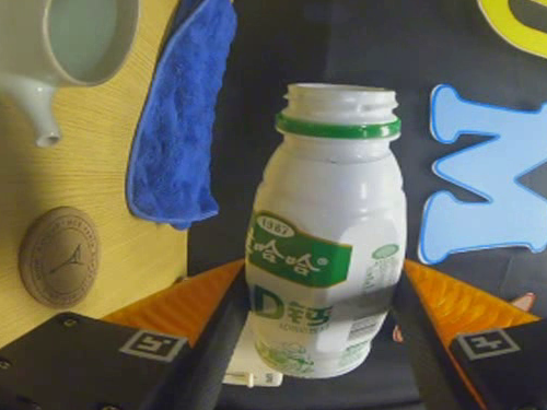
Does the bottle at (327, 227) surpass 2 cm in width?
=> Yes
